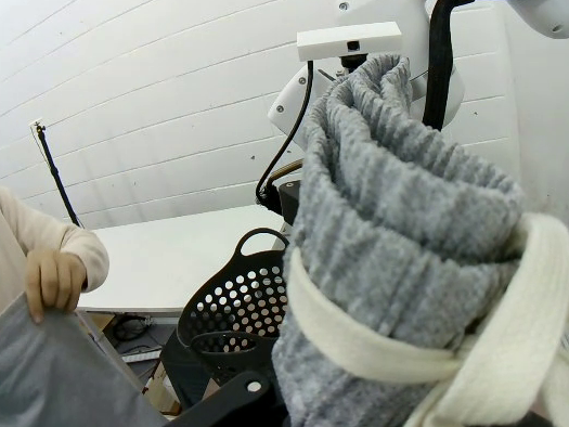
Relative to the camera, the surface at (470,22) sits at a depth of 1.31 meters.
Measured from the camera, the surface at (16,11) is 1.57 meters away.
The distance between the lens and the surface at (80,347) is 0.52 meters.
